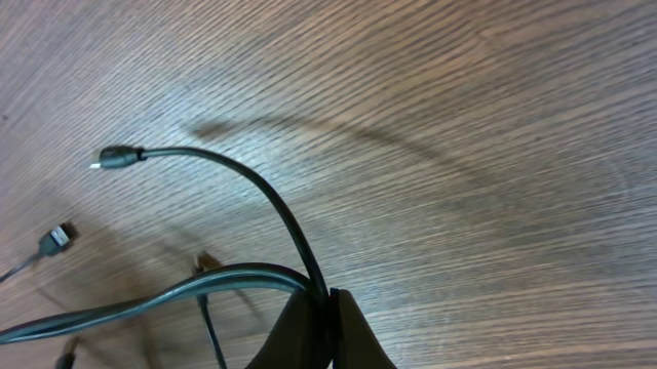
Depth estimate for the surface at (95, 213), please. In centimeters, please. About 21.1 cm.
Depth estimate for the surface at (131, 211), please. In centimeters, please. About 19.9 cm.
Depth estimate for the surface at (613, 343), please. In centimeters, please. About 13.1 cm.
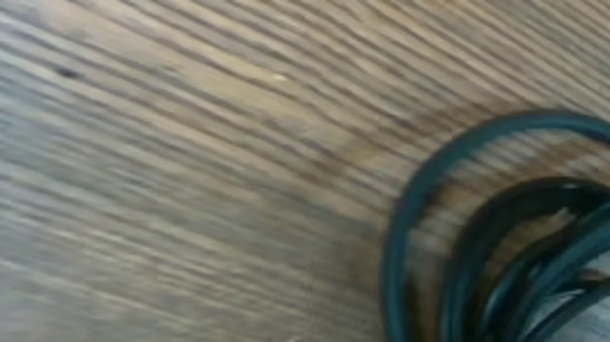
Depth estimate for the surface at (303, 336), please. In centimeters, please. About 15.3 cm.
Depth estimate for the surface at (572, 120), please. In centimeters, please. About 15.8 cm.
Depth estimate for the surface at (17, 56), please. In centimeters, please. About 13.9 cm.
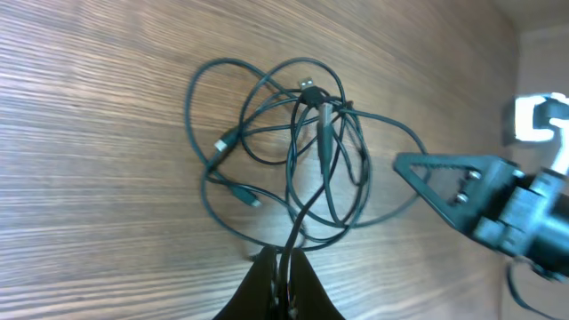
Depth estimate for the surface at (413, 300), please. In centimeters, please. About 48.0 cm.
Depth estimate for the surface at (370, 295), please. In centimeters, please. About 40.7 cm.
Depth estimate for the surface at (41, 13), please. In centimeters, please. About 18.6 cm.
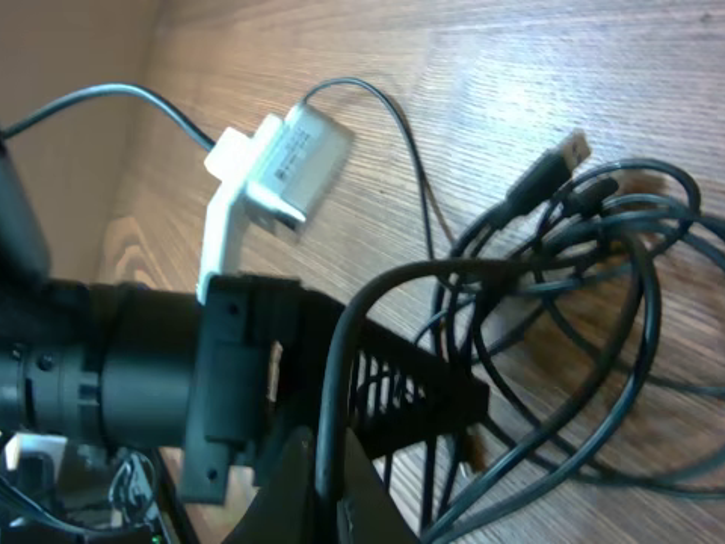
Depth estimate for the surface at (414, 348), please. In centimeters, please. About 17.2 cm.
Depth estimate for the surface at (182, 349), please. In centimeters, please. About 15.0 cm.
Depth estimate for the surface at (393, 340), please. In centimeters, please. About 16.8 cm.
